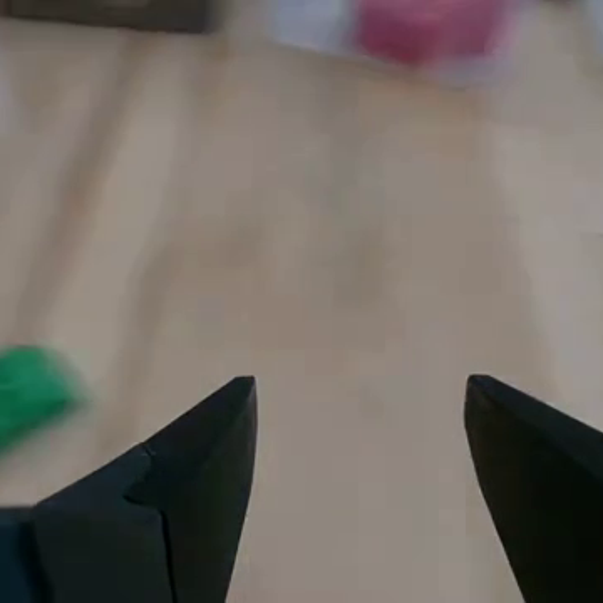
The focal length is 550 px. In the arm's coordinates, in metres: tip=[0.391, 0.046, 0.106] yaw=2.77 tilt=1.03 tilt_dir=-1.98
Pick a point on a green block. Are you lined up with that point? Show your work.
Green block: at (2, 399)
Going straight down, the gripper lands at: (318, 541)
Offset right in the picture ≈ -0.114 m
Offset up in the picture ≈ 0.039 m
Picture right, in the arm's axes = (cos(yaw), sin(yaw)) = (cos(2.77), sin(2.77)) = (-0.932, 0.363)
Picture up, in the arm's axes = (-sin(yaw), cos(yaw)) = (-0.363, -0.932)
Move = offset right * picture right + offset up * picture up = -0.114 * (-0.932, 0.363) + 0.039 * (-0.363, -0.932) = (0.092, -0.078) m
Target = tip + move = (0.391, 0.046) + (0.092, -0.078) = (0.483, -0.032) m
Length of the move = sqrt(0.092^2 + (-0.078)^2) = 0.121 m
Lined up (within 0.02 m)? 0.121 >= 0.02, so no
